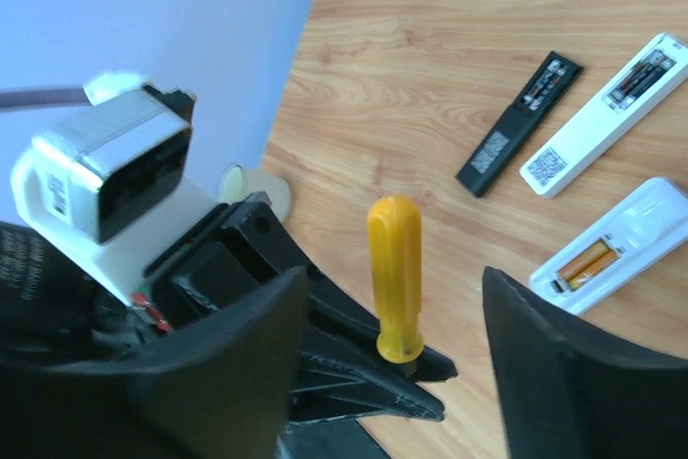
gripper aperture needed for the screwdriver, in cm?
About 1.6 cm
